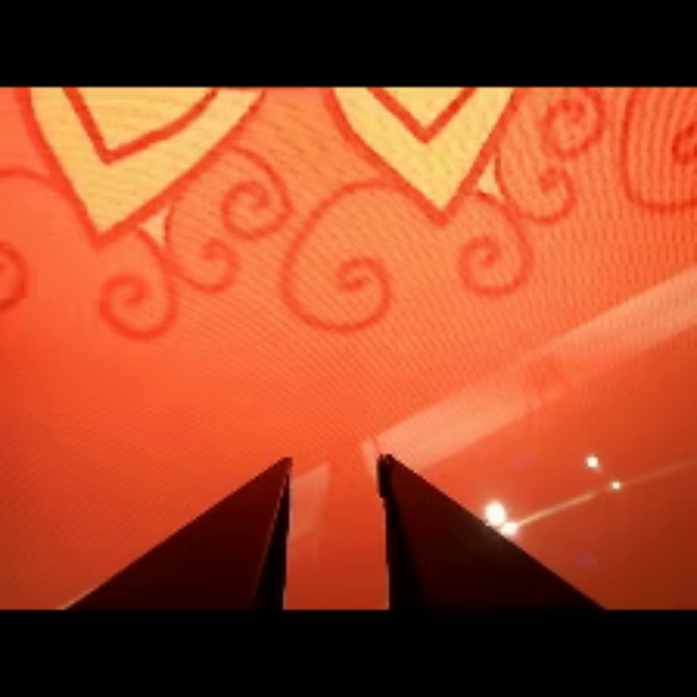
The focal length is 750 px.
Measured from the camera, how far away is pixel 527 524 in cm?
26.5
